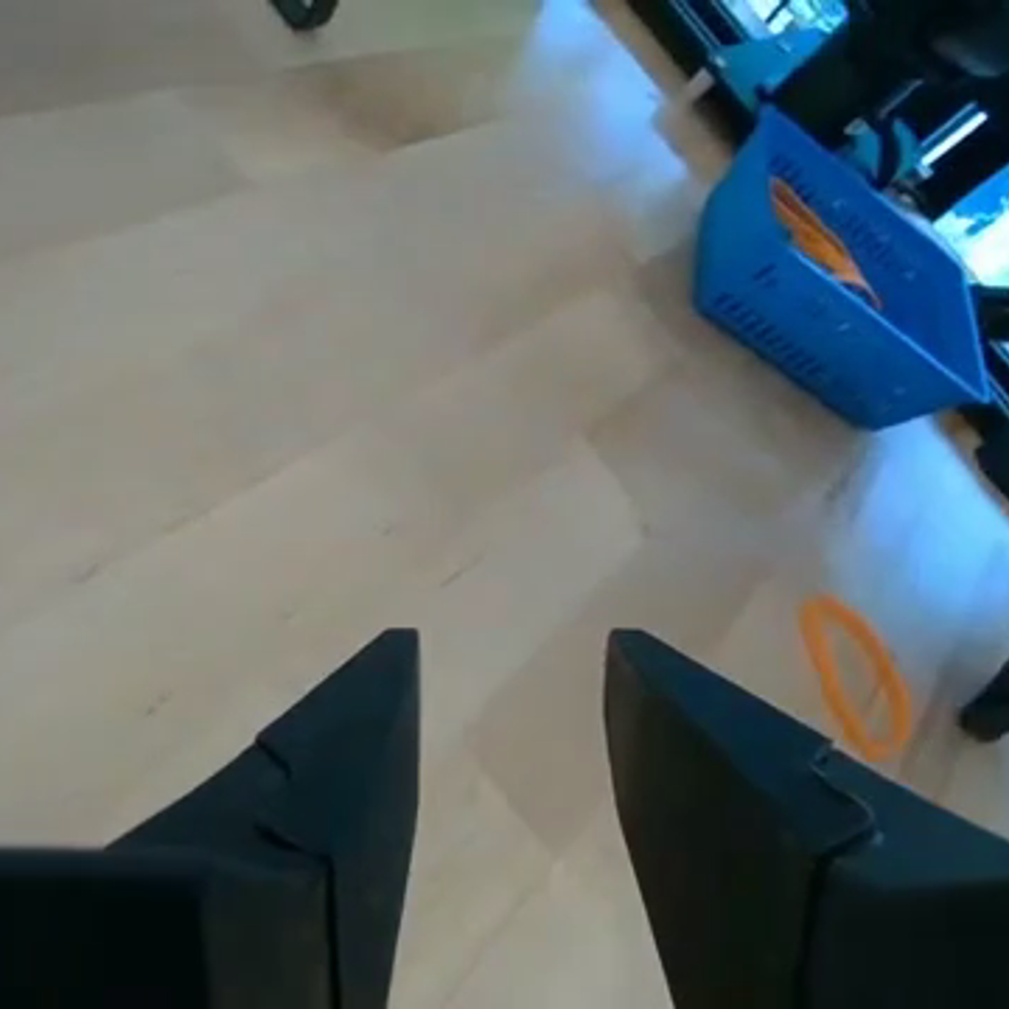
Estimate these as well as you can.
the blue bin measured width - 166 millimetres
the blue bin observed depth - 430 millimetres
